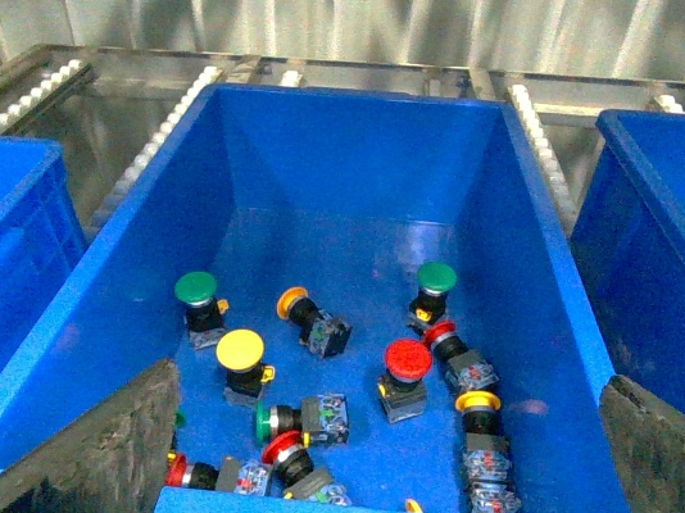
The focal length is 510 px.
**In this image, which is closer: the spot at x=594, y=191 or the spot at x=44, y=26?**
the spot at x=594, y=191

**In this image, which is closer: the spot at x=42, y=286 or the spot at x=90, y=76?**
the spot at x=42, y=286

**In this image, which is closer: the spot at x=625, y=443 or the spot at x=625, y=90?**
the spot at x=625, y=443

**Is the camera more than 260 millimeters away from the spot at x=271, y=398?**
yes

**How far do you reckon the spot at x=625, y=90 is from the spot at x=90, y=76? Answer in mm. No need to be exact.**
1017 millimeters

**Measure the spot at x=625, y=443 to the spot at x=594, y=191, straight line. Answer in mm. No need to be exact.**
530 millimeters

